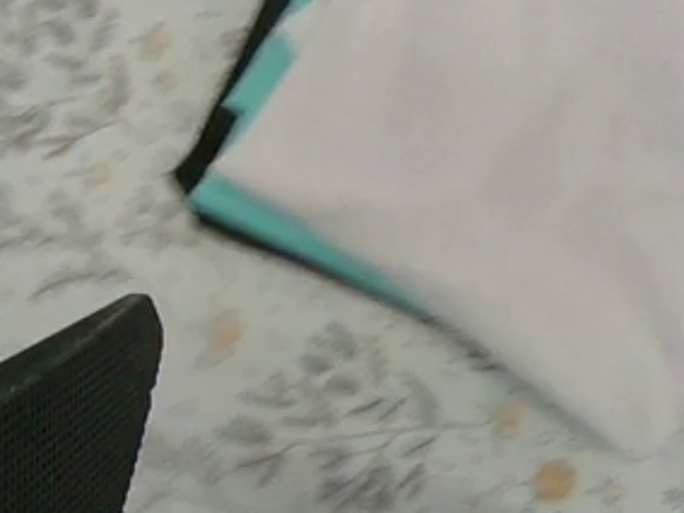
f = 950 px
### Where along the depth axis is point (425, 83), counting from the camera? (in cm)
39 centimetres

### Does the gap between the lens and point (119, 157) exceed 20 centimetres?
Yes

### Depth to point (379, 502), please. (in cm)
45 centimetres

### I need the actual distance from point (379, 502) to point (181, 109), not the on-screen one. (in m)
0.21 metres

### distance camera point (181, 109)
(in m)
0.46 metres

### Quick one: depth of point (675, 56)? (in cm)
41 centimetres

